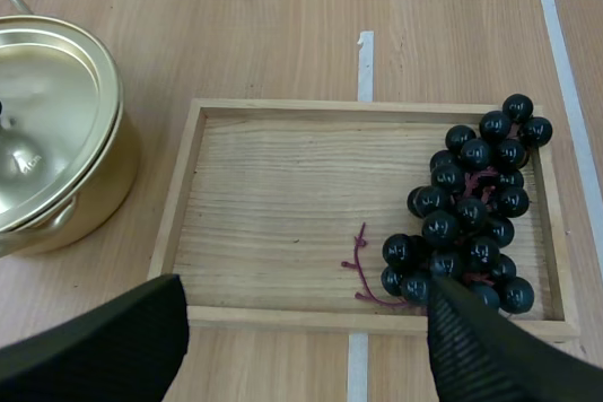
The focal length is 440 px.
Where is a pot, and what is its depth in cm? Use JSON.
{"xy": [49, 150], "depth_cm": 25.7}
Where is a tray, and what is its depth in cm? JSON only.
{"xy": [274, 212], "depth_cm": 30.3}
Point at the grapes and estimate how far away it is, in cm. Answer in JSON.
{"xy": [472, 207], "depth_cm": 24.8}
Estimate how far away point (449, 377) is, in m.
0.094
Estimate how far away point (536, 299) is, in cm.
27.2
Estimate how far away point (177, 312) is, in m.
0.111
